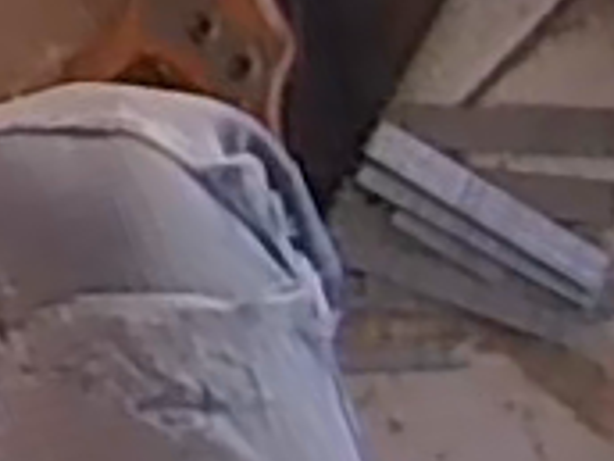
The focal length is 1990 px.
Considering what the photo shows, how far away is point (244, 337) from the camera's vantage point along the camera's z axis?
0.546 m

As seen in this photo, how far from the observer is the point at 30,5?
88.0 centimetres

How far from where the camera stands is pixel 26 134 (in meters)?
0.545

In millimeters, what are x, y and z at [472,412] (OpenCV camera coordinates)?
(73, 81, 882)

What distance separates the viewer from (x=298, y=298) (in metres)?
0.570

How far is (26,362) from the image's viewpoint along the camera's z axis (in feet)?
1.725

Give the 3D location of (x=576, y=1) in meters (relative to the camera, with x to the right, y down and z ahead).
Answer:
(0.123, -0.104, 0.908)

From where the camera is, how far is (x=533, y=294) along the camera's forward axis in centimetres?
89.2

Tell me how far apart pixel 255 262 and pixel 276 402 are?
0.041 meters

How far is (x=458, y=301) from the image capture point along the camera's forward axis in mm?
884

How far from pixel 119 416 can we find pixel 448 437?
372 mm

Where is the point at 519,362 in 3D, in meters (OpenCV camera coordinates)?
(0.095, 0.059, 0.889)

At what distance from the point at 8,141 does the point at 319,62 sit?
351 mm

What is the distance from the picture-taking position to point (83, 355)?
52.5cm

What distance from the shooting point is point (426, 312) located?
881 millimetres
